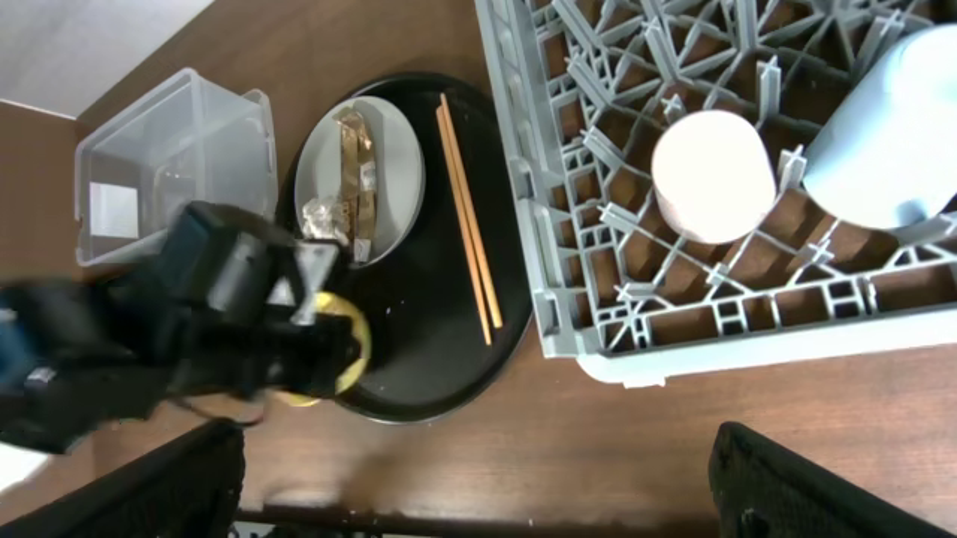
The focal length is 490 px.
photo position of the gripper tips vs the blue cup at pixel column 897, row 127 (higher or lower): lower
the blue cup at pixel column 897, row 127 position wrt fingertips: right 21.0 centimetres, up 3.5 centimetres and forward 17.7 centimetres
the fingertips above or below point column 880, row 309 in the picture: below
